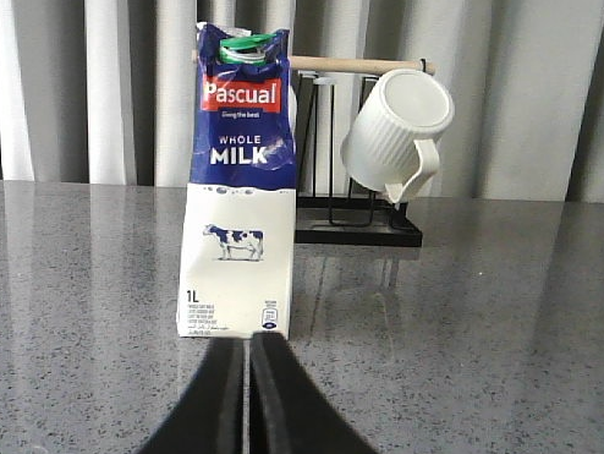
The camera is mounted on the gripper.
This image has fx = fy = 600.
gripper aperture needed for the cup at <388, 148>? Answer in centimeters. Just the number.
8.3

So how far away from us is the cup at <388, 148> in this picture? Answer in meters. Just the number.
0.549

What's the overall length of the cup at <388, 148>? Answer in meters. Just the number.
0.117

